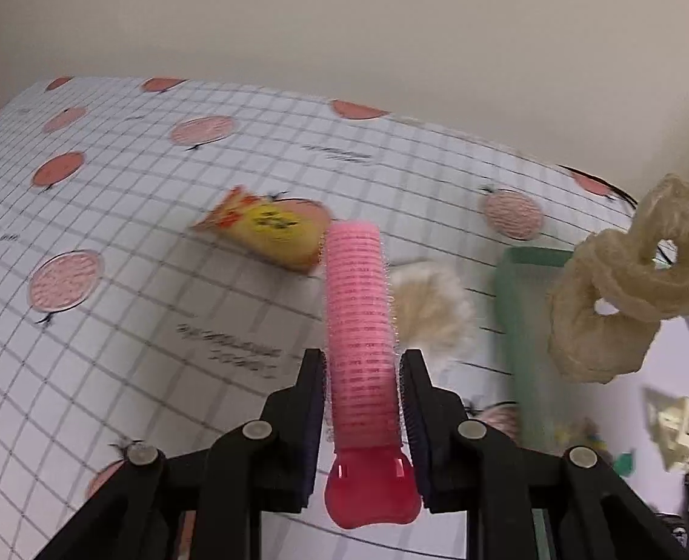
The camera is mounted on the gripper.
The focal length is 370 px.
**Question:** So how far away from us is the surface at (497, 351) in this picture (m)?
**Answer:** About 0.220 m.

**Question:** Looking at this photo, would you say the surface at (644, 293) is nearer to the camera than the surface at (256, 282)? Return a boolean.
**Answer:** True

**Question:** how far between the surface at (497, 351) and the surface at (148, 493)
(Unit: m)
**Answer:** About 0.212 m.

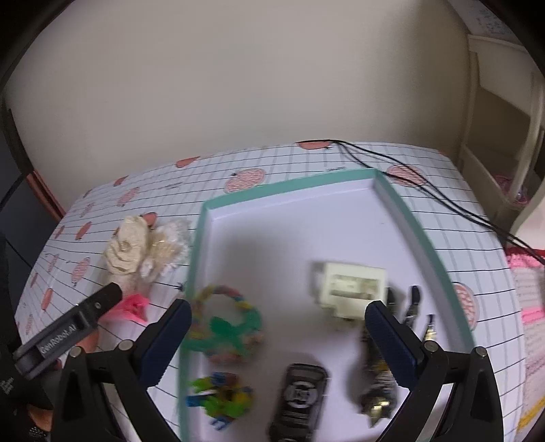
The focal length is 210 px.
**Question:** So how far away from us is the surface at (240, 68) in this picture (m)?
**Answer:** About 0.312 m.

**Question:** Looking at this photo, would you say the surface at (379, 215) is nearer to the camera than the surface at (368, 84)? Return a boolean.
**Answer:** True

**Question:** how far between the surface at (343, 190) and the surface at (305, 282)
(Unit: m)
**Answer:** About 0.135 m.

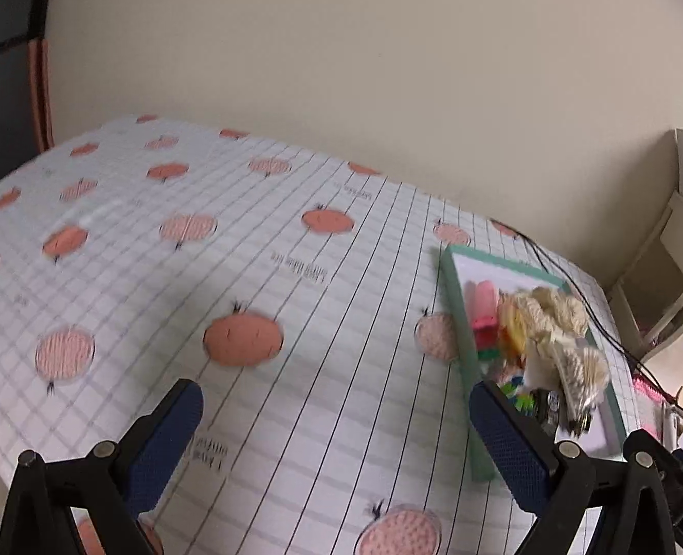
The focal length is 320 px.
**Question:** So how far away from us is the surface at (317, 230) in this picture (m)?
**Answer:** About 0.401 m.

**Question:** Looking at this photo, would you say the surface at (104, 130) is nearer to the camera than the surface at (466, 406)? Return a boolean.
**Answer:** False

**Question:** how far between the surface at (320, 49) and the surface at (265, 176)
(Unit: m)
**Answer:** About 0.308 m.

